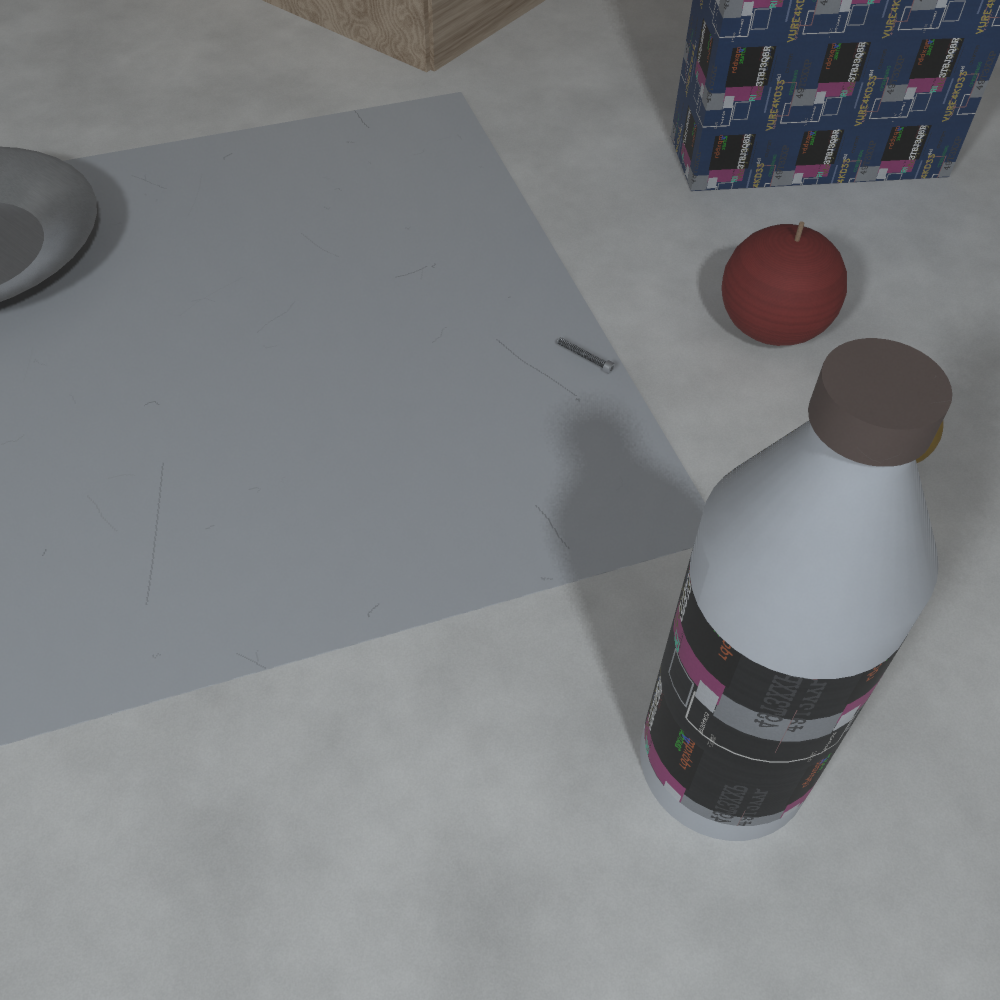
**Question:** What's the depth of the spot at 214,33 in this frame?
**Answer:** 742 mm

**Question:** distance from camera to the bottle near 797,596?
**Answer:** 271 mm

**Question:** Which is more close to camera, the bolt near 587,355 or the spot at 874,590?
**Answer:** the spot at 874,590

